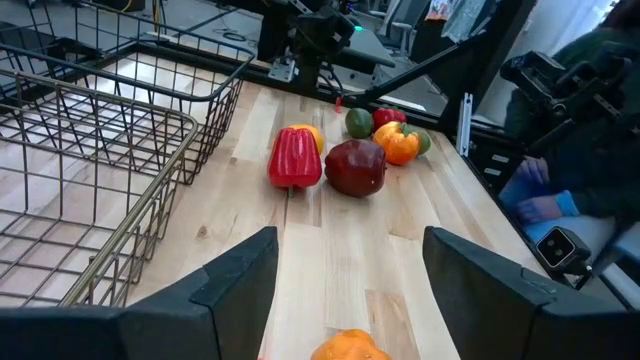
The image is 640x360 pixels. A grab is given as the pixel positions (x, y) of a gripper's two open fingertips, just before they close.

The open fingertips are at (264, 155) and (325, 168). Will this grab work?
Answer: Yes

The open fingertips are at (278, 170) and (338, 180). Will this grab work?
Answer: No

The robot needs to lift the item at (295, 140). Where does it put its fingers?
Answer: [[264, 153], [325, 163]]

